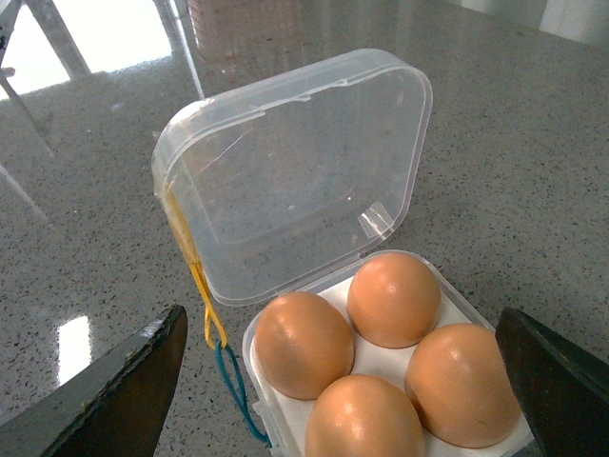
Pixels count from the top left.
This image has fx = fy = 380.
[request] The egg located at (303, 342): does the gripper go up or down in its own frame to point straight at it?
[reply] It's down in the gripper's frame.
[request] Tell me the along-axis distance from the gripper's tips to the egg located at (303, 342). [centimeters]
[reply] 3.0 centimeters in the pointing direction.
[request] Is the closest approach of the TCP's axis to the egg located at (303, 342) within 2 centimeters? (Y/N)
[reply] N
